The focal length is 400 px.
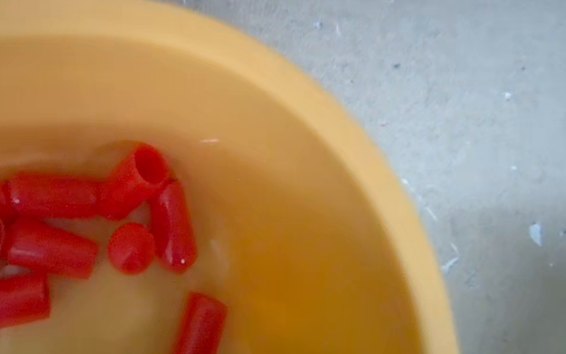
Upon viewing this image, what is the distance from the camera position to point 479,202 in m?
0.158

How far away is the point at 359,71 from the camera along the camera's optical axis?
0.469ft

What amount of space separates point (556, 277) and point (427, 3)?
0.332 feet

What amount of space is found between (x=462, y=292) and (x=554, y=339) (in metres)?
0.040

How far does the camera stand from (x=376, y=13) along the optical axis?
14.8 centimetres

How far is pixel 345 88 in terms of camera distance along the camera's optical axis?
0.140 m

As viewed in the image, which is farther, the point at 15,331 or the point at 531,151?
the point at 531,151

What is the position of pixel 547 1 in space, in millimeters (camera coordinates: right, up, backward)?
(97, 63, -180)

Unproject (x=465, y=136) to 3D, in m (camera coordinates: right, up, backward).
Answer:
(0.061, 0.013, -0.158)

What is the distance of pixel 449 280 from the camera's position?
15.0 centimetres

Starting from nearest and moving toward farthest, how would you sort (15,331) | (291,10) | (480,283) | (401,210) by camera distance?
(401,210) → (15,331) → (291,10) → (480,283)

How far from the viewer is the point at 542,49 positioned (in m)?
0.176

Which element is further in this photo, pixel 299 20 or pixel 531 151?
pixel 531 151

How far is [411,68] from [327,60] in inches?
1.25

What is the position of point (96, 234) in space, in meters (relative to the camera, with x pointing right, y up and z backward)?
(-0.050, -0.015, -0.099)

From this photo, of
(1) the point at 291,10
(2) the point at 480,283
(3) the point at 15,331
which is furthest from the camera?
(2) the point at 480,283

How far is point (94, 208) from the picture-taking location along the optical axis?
94 mm

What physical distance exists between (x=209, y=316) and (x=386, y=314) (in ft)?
0.175

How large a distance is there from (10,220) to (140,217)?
0.107 feet

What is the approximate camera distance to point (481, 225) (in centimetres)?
15.8

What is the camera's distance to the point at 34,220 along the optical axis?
3.45 inches

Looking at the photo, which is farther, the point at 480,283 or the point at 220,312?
the point at 480,283

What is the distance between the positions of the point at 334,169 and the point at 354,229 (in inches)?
0.40
